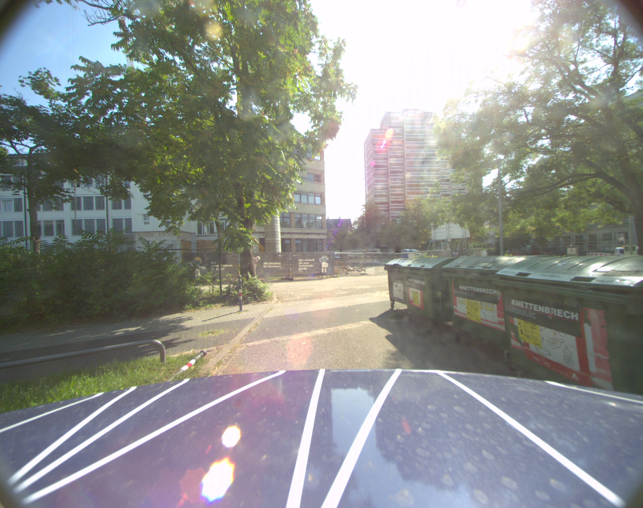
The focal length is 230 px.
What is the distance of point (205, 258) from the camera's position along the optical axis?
48.7 feet

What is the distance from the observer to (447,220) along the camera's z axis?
12655 mm

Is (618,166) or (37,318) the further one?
(618,166)

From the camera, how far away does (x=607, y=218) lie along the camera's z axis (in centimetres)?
1476

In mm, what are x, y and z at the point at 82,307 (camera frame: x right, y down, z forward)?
(-6785, 1426, 6368)

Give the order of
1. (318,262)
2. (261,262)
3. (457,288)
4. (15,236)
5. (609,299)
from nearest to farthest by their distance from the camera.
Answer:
(609,299) → (457,288) → (261,262) → (318,262) → (15,236)

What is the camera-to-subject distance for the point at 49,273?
5.44 meters

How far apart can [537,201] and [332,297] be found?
13.0 meters

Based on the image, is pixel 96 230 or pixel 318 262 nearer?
pixel 318 262

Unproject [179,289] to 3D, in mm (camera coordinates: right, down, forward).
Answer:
(-4227, 968, 6689)

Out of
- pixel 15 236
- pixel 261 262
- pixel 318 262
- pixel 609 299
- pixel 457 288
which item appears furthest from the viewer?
pixel 15 236

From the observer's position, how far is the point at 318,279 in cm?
1708

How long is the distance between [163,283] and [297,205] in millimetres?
31702

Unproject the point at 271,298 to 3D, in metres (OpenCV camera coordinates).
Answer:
(-1.88, 1.52, 8.22)

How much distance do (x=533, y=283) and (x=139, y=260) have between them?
8.76 meters

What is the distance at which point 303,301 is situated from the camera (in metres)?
8.77

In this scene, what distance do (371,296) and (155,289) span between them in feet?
24.3

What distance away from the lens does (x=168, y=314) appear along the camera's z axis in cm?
655

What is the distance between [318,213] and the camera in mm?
38816

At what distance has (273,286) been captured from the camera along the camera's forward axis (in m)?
14.0

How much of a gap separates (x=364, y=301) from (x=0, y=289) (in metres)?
9.62

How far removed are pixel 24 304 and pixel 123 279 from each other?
1.74 meters

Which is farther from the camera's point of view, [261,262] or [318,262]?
[318,262]
